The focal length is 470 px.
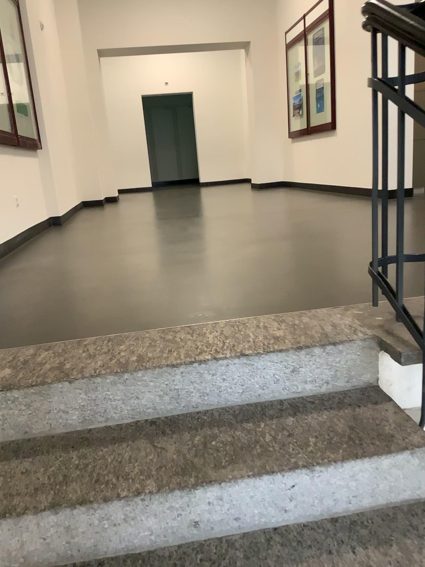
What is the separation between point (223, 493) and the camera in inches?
43.5

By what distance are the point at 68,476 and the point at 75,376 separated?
0.28m

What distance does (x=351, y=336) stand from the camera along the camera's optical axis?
4.72 ft

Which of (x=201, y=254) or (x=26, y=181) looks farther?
(x=26, y=181)

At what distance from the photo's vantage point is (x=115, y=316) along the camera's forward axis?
1777mm

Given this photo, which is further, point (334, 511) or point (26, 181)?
point (26, 181)

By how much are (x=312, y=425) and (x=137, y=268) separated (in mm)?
1577

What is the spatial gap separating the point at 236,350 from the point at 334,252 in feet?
4.53

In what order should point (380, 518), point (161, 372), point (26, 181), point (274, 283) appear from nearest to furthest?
1. point (380, 518)
2. point (161, 372)
3. point (274, 283)
4. point (26, 181)

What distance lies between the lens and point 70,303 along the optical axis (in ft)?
6.59

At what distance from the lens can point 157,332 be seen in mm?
1552

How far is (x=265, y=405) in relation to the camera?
137 cm

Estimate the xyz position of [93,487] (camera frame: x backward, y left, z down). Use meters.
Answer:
(-1.08, 0.27, 0.48)

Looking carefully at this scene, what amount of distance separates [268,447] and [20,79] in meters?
3.85

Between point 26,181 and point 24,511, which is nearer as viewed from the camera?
point 24,511

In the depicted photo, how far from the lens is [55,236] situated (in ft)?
13.7

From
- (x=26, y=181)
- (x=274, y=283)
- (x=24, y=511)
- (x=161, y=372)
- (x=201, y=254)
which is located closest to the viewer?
(x=24, y=511)

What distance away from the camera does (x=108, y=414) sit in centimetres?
134

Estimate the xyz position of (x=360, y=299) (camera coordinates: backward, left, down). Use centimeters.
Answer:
(-176, -56, 8)

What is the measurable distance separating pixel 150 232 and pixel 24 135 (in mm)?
1366

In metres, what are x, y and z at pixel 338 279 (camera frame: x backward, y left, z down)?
(-2.05, -0.56, 0.01)

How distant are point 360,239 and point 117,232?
6.93 feet

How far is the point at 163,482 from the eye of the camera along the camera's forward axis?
1.09 metres
